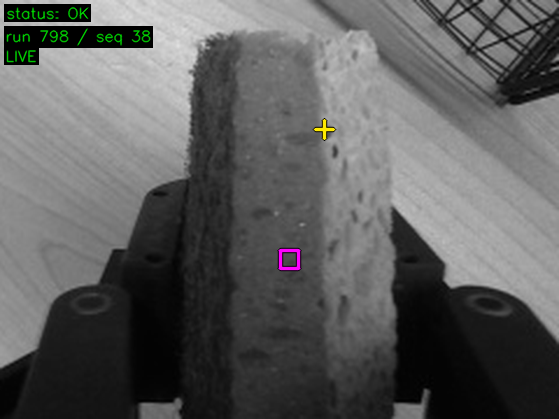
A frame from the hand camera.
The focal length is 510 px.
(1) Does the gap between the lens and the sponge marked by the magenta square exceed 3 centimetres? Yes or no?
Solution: Yes
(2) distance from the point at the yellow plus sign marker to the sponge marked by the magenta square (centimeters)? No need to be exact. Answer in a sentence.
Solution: A straight line from the point at the yellow plus sign marker to the sponge marked by the magenta square would be 2 centimetres long.
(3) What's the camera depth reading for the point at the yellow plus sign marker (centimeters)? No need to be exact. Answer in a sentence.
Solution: The camera is separated from the point at the yellow plus sign marker by 7 centimetres.
